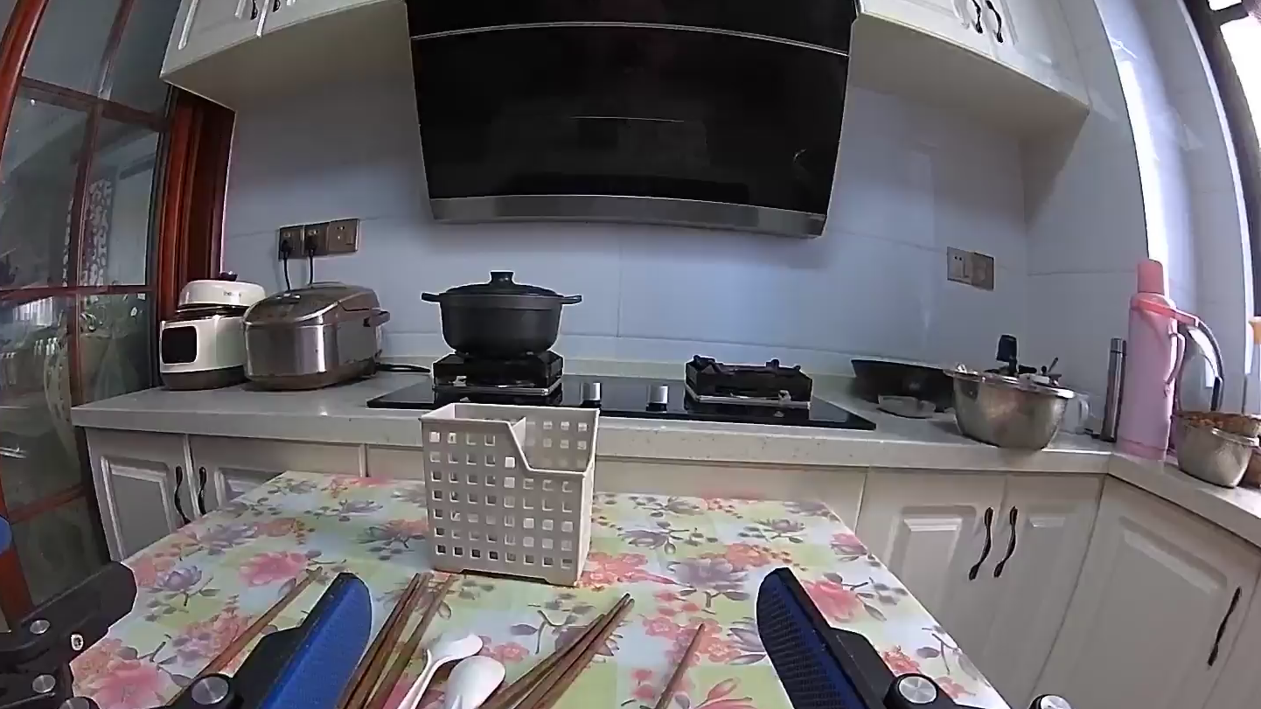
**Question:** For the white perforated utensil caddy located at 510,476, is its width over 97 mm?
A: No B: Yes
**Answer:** B

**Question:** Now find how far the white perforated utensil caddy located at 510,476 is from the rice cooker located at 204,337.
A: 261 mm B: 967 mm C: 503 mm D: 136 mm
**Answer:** B

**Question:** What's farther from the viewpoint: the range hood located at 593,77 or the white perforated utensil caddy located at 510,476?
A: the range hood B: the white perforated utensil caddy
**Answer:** A

